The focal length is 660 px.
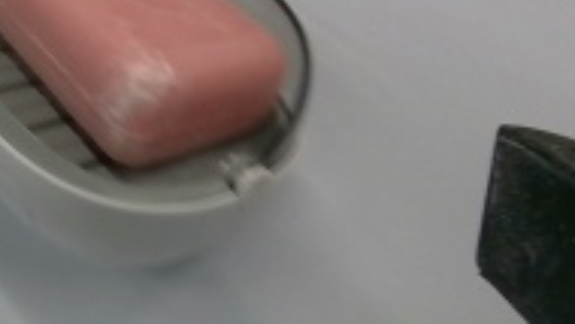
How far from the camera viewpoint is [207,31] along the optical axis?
153mm

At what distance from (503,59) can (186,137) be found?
130 mm

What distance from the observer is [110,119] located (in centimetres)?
14.2

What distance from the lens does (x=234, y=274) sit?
0.612ft

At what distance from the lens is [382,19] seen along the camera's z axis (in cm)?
24.4

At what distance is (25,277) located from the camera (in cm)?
18.2

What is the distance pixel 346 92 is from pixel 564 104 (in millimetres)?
67

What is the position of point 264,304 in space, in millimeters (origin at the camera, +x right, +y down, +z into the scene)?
(-7, 38, 182)

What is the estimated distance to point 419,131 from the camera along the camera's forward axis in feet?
0.711

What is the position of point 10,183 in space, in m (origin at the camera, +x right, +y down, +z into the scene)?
(-0.061, 0.005, 0.137)

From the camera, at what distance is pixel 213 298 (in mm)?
182

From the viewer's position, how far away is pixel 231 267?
18.8 centimetres

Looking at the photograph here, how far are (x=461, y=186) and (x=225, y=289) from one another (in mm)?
76

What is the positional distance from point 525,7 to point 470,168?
74 mm

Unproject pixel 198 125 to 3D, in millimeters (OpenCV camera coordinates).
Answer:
(-21, -8, 151)

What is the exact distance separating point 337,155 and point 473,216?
1.66 inches

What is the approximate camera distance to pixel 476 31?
0.242m

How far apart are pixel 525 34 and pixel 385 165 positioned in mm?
75
